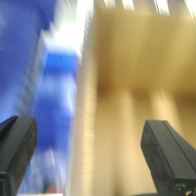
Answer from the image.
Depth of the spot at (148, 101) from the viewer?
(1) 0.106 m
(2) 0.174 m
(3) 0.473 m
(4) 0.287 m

3

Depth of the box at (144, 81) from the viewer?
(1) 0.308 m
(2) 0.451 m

2

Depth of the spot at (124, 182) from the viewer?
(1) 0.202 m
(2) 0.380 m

2

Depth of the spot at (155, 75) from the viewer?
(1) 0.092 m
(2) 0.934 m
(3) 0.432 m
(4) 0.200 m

3

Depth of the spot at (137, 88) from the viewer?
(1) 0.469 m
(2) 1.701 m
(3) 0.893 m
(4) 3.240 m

1

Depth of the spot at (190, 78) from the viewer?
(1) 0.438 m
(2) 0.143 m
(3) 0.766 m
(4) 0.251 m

1

